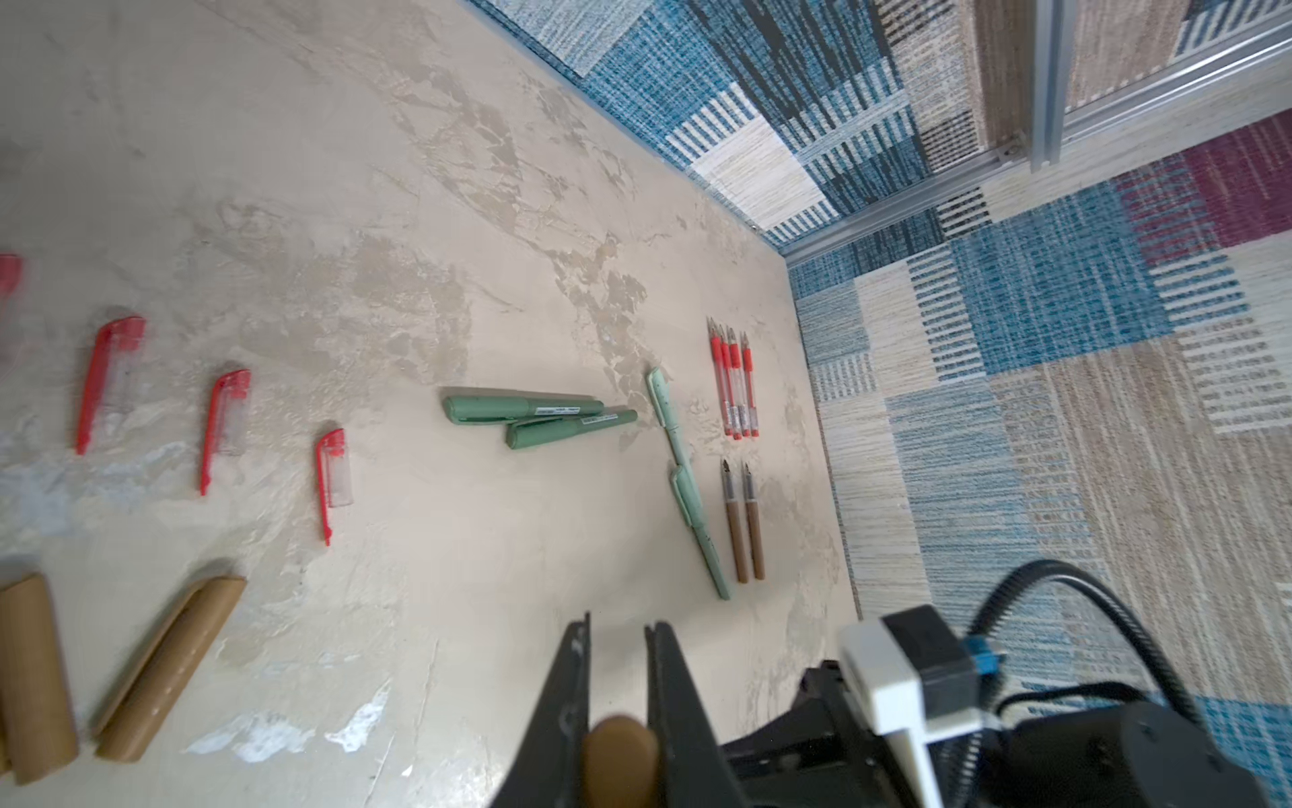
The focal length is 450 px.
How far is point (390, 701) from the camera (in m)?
0.224
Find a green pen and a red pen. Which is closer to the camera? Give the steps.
Green pen: pixel (684, 481), depth ≈ 43.4 cm
Red pen: pixel (747, 351), depth ≈ 62.7 cm
Compare the depths: 43.4 < 62.7
Closer to the camera: green pen
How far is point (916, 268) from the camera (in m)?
0.772
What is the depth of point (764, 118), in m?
0.590
